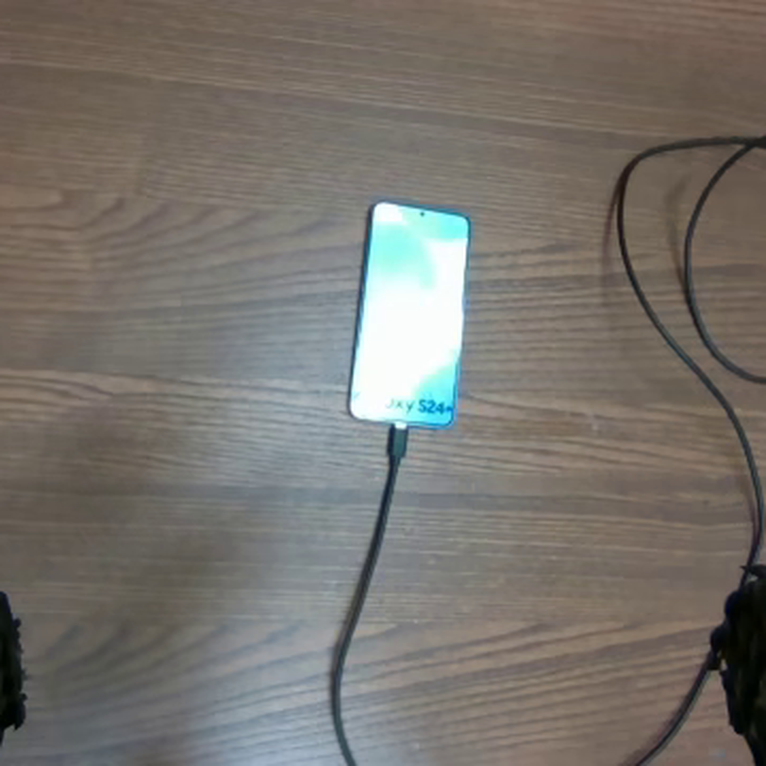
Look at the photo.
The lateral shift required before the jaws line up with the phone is 0.040 metres to the right.
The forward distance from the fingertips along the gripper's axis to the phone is 0.386 metres.
